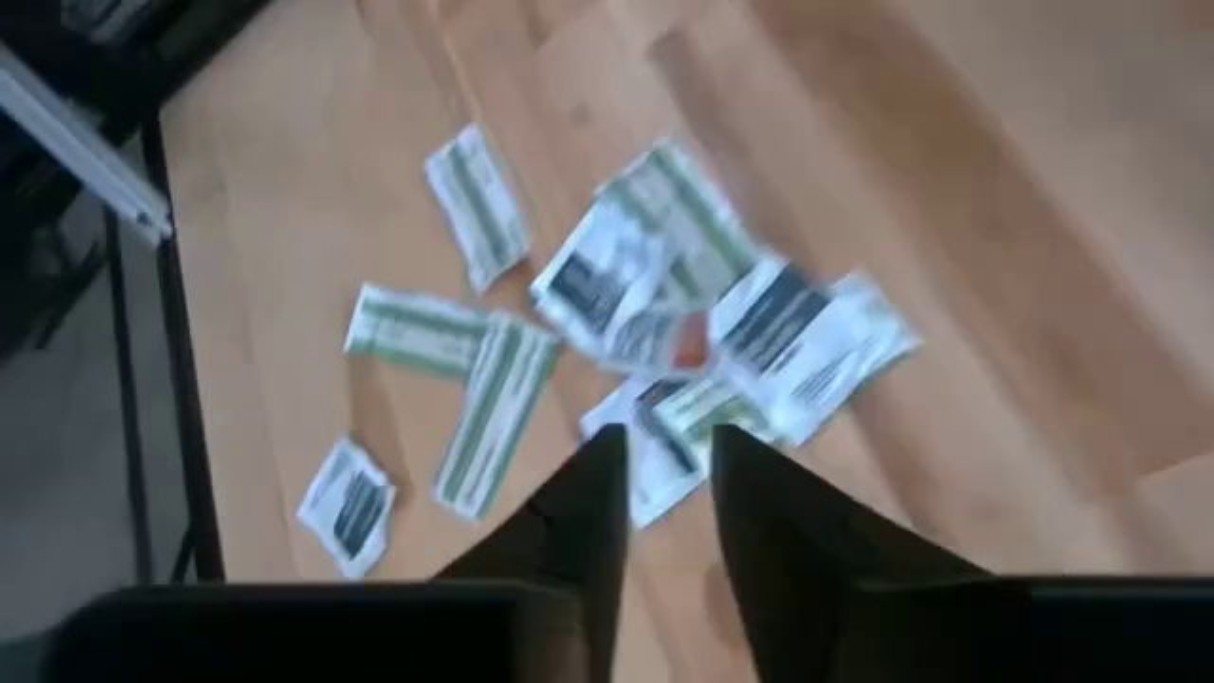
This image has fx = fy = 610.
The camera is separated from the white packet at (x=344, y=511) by 28.9 centimeters.
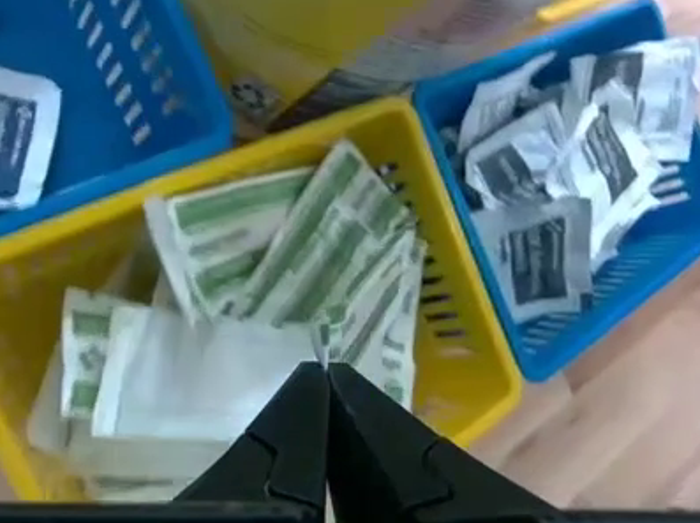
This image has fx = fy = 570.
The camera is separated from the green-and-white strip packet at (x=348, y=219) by 18.9 centimeters.
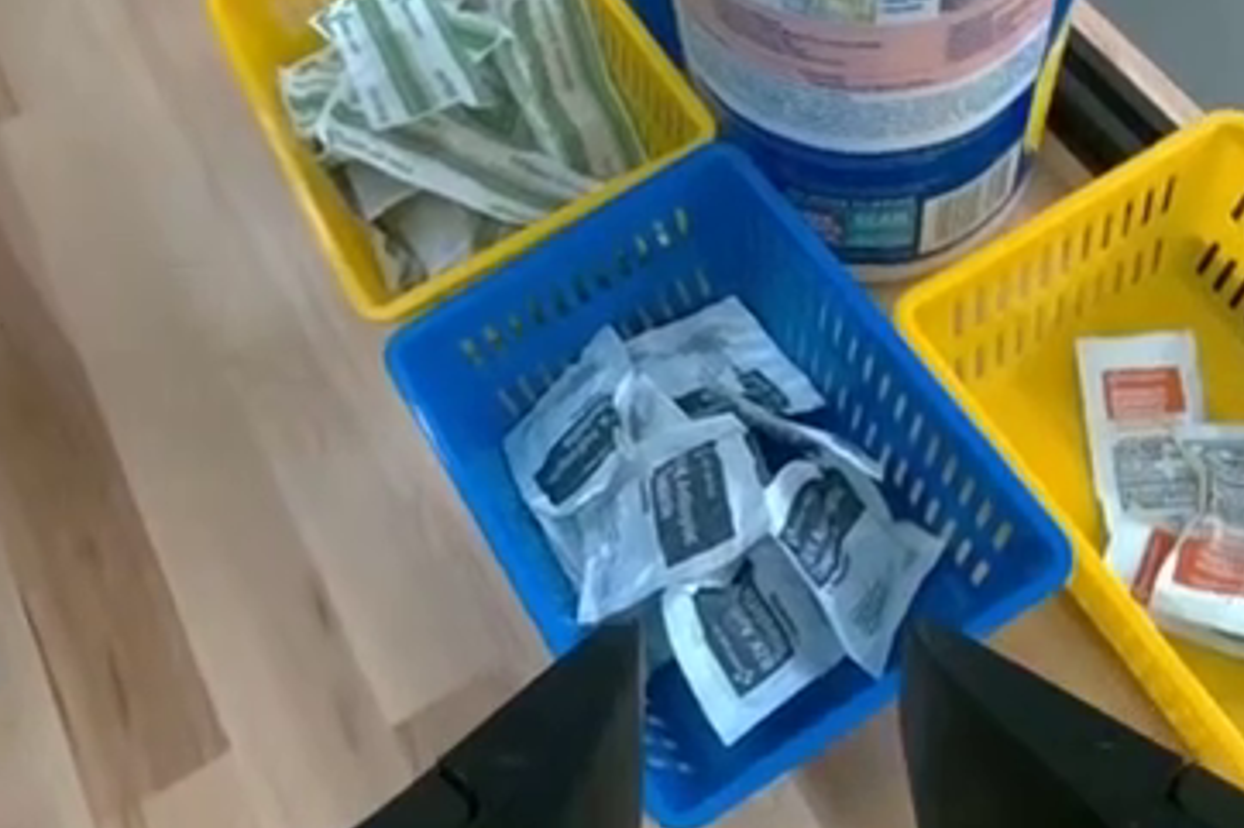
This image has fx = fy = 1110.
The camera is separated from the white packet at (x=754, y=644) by 28.2 centimeters.
